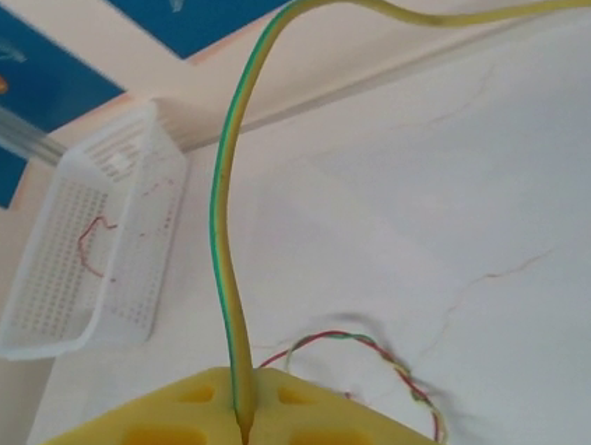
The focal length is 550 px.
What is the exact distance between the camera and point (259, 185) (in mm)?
670

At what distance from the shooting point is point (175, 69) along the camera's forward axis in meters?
0.68

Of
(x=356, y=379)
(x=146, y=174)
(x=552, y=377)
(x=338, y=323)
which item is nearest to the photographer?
(x=552, y=377)

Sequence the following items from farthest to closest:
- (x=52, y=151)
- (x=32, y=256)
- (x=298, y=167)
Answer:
1. (x=52, y=151)
2. (x=32, y=256)
3. (x=298, y=167)

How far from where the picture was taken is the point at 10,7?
2.024 feet

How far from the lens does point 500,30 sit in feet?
1.75

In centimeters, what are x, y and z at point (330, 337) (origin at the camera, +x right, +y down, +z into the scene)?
(3.0, 10.4, 50.8)

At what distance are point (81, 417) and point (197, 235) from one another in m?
0.28

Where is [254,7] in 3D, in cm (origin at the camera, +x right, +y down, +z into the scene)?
(-4.3, -22.6, 56.6)

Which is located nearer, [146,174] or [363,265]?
[363,265]

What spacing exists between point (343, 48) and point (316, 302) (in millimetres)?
280

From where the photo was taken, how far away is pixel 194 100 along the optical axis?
0.74 m

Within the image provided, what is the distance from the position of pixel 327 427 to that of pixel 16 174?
0.94m

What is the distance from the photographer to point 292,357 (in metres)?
0.53

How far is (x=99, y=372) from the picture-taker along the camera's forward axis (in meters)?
0.72

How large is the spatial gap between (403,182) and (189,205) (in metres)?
0.33

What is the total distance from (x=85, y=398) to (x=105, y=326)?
177mm

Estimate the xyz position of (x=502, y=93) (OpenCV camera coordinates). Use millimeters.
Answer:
(182, -115, 501)

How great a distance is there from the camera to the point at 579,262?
0.40 m

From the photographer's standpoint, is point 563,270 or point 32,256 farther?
point 32,256

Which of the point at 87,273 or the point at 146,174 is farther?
the point at 87,273

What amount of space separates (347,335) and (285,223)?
16.2cm

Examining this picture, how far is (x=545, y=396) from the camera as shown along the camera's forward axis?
0.38 metres
